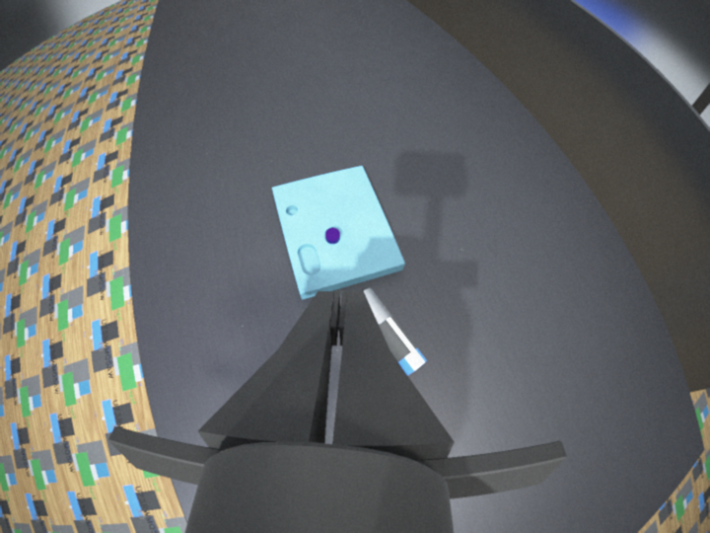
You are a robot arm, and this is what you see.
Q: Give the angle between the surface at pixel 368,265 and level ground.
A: 0 degrees
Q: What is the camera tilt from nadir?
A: 24 degrees
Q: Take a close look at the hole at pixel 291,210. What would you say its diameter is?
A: 1 cm
